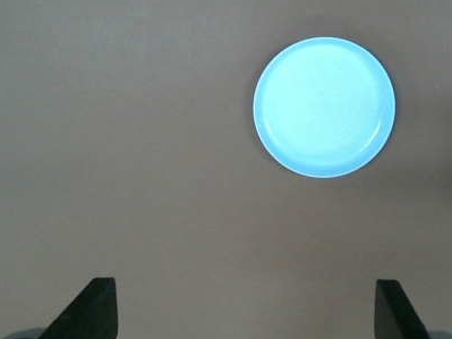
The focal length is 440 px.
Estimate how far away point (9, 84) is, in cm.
62.2
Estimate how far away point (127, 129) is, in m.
0.621
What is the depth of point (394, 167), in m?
0.603
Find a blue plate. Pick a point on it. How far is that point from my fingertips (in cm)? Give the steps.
Where the fingertips would meet: at (245, 304), depth ≈ 16.4 cm
Blue plate: at (323, 107), depth ≈ 59.3 cm
Forward = object depth − fingertip depth = 59.3 − 16.4 = 42.9 cm
Right of the fingertips ≈ 7.8 cm
Down from the fingertips ≈ -10.5 cm
Total distance = √(forward² + right² + down²) = √(42.9² + 7.8² + (-10.5)²) = 44.8 cm
